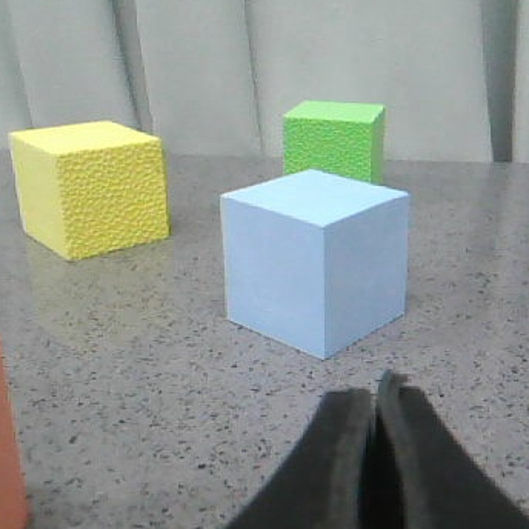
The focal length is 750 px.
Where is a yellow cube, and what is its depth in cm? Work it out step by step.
Location: (88, 177)
Edges: (19, 198), (165, 180)
Size in pixels = √((165 − 19)² + (198 − 180)²) = 147 px
Actual size ≈ 8.3 cm
Distance = focal length × actual size ÷ size in pixels = 750 × 8.3 ÷ 147 = 42.3 cm
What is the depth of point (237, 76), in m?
0.61
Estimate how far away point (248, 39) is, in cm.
61.1
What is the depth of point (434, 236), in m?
0.47
